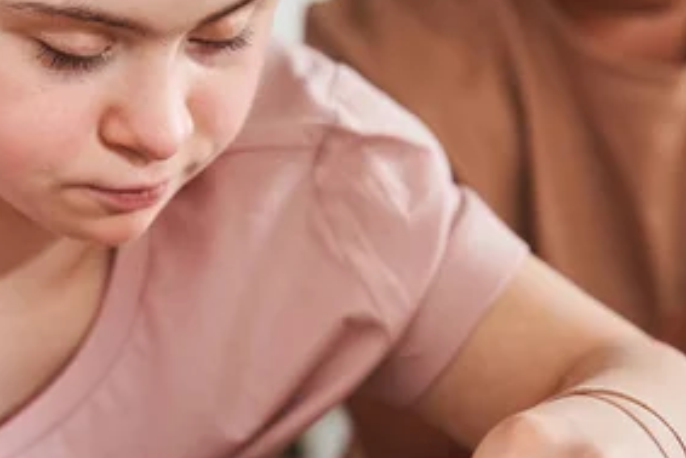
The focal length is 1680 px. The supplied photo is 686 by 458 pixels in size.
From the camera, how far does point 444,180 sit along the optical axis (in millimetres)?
1020

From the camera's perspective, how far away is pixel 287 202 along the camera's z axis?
3.29 ft

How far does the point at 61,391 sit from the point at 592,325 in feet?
1.03

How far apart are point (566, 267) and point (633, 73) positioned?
0.17 metres

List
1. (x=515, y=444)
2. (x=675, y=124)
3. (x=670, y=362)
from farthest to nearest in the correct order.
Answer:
(x=675, y=124)
(x=670, y=362)
(x=515, y=444)

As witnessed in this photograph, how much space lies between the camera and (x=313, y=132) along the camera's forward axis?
3.29 ft

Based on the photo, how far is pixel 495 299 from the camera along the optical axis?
102cm

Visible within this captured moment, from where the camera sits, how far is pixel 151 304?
100 cm

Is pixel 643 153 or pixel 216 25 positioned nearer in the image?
pixel 216 25

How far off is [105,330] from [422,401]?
21 cm

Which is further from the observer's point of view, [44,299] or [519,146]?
[519,146]

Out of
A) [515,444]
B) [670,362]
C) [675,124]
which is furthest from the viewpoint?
[675,124]

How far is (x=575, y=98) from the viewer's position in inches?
56.5

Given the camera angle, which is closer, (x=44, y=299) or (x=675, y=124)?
(x=44, y=299)

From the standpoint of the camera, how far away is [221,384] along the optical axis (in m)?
1.01

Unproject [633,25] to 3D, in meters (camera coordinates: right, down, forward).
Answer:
(0.24, -0.17, 1.43)

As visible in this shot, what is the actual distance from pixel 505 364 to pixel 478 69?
456 mm

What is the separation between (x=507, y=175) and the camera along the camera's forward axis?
1.42 metres

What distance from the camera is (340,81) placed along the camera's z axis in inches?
41.0

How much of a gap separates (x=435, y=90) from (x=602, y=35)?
6.1 inches

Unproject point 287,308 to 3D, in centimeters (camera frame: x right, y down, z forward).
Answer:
(-3, 5, 100)

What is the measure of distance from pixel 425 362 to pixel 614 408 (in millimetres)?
197

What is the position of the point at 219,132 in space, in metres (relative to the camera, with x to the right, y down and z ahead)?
(-0.06, -0.05, 0.84)
